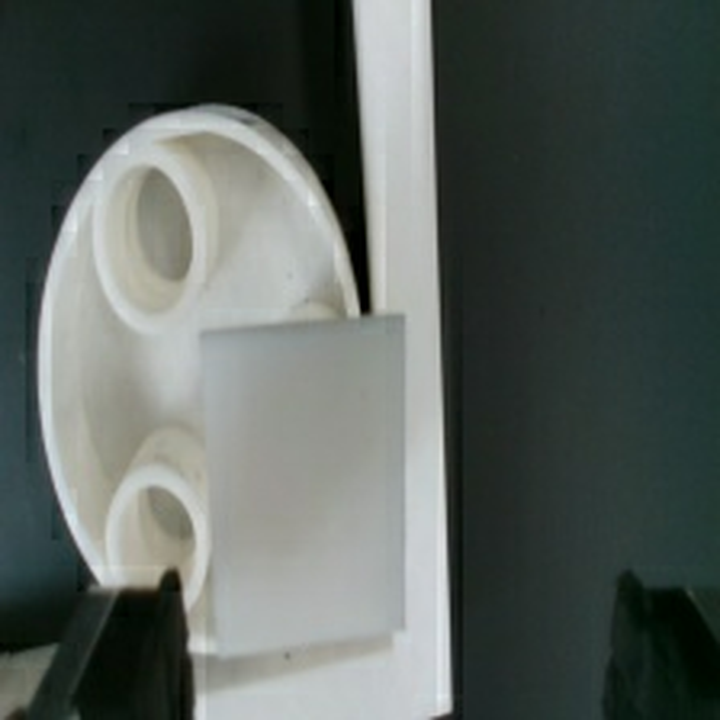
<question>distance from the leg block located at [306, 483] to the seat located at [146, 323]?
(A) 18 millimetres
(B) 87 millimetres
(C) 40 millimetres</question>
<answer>(B) 87 millimetres</answer>
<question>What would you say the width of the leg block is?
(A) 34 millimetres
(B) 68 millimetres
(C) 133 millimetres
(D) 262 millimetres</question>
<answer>(A) 34 millimetres</answer>
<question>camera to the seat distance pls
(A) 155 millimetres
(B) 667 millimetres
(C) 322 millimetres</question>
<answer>(A) 155 millimetres</answer>
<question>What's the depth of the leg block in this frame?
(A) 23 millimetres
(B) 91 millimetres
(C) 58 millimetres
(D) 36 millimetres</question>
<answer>(B) 91 millimetres</answer>
